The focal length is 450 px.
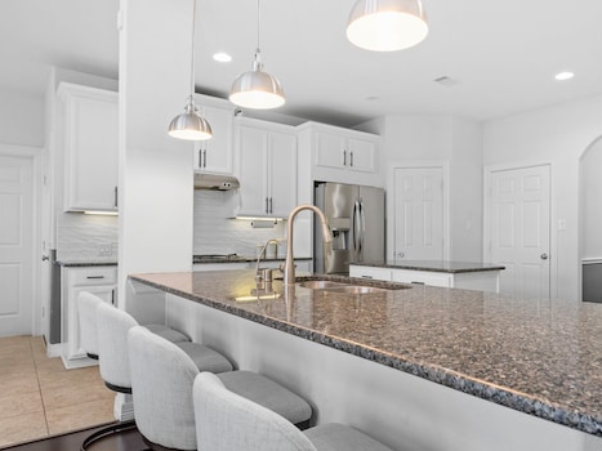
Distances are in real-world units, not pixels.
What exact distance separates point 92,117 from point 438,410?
3973 millimetres

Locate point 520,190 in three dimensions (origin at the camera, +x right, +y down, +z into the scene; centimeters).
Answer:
(271, -44, 540)

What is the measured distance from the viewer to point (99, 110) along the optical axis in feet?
13.6

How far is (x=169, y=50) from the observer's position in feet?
9.86

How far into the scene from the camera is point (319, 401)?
4.97 ft

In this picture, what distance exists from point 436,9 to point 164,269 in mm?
2547

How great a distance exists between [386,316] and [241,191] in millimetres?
3967

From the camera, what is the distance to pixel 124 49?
9.51 ft

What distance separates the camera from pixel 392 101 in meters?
5.15

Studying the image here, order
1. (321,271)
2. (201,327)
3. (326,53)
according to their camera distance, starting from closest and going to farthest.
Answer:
1. (201,327)
2. (326,53)
3. (321,271)

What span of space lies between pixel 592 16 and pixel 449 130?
8.31 ft

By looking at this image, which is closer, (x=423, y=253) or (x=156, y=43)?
(x=156, y=43)

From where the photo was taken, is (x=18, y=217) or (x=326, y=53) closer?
(x=326, y=53)

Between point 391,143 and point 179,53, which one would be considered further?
point 391,143

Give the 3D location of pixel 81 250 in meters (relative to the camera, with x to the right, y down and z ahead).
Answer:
(-2.06, 0.24, 4.49)

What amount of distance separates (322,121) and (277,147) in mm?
1103

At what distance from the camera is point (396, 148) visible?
5732mm

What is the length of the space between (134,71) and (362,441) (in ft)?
8.48

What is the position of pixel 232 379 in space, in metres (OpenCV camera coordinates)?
(-0.24, 0.56, 1.66)

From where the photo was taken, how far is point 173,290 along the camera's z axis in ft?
6.32

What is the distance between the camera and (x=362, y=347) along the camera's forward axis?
847 millimetres

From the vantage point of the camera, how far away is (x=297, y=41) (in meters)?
3.73

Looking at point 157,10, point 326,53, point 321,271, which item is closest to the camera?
point 157,10
